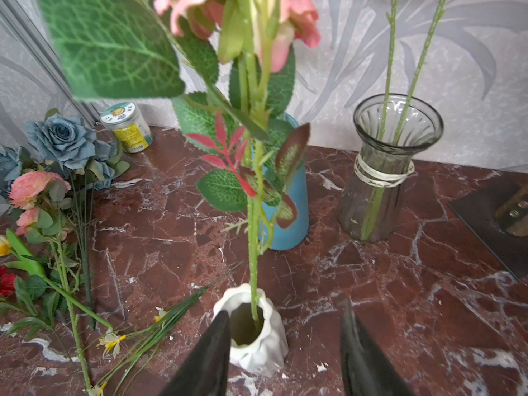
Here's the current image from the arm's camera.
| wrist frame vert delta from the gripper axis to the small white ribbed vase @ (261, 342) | down: 10 centimeters |
